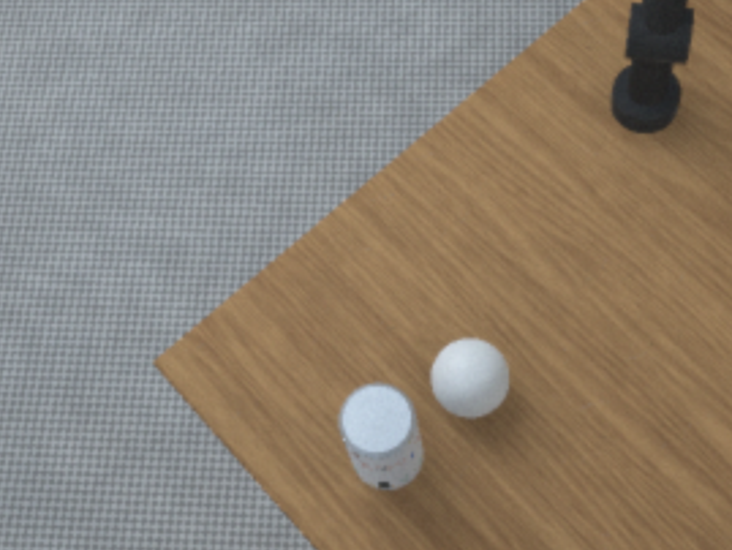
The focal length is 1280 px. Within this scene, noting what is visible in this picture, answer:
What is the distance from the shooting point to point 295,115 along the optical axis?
80.54 inches

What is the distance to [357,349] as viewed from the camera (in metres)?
1.236

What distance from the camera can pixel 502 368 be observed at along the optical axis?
1155 mm

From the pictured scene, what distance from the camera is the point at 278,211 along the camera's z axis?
198.2 cm

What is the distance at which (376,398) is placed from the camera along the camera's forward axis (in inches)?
42.83
